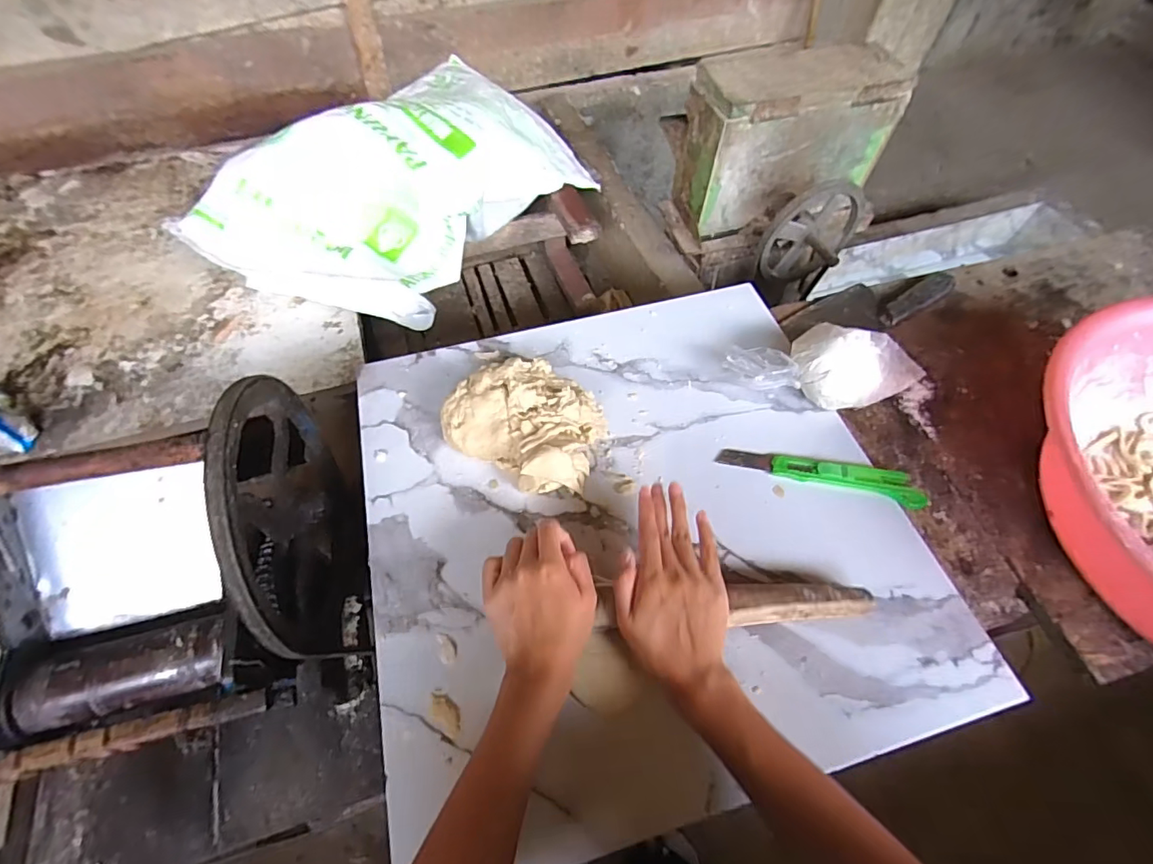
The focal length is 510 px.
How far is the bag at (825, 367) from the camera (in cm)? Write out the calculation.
Edges: (731, 351), (918, 382)
True size ≈ 20.1 cm
Size in pixels = sqrt((918 - 731)^2 + (382 - 351)^2) = 190 px
Distance from the camera = focal length * true size / size in pixels = 510 * 20.1 / 190 = 54.0 cm
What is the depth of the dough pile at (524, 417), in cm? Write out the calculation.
Edges: (460, 381), (593, 464)
True size ≈ 15.7 cm
Size in pixels = sqrt((593 - 460)^2 + (464 - 381)^2) = 157 px
Distance from the camera = focal length * true size / size in pixels = 510 * 15.7 / 157 = 51.0 cm
